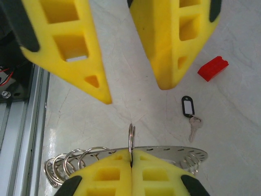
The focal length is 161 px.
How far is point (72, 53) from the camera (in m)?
0.07
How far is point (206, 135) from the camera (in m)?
0.29
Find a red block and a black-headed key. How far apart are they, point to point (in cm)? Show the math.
Red block: pixel (213, 68), depth ≈ 34.5 cm
Black-headed key: pixel (188, 108), depth ≈ 31.0 cm
Gap in the image plane ≈ 10.7 cm
Depth gap = 34.5 − 31.0 = 3.5 cm
Straight-line distance = √(gap in the image plane² + depth gap²) = √(10.7² + 3.5²) = 11.3 cm
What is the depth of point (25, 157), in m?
0.25
